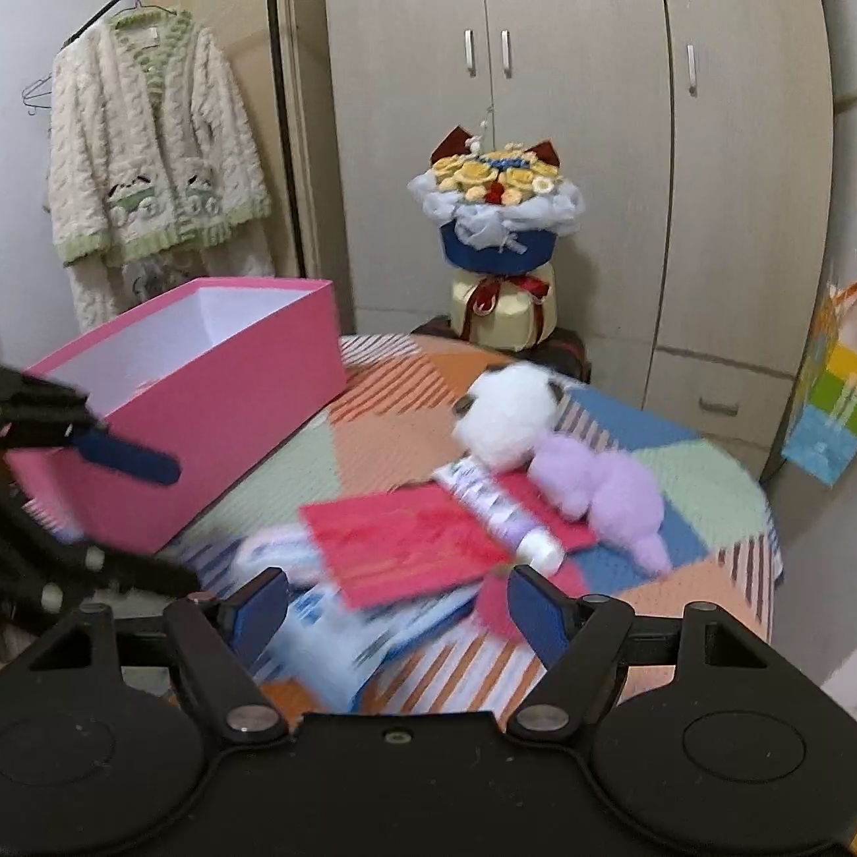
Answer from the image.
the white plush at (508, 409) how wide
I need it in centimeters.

6.2

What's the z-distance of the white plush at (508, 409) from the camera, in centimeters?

33.8

